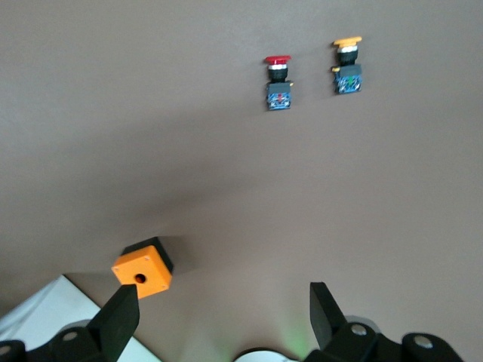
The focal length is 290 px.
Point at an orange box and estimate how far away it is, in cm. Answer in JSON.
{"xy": [143, 265], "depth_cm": 49.8}
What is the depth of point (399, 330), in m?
0.65
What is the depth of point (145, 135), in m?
0.48
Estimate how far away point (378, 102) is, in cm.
47.4
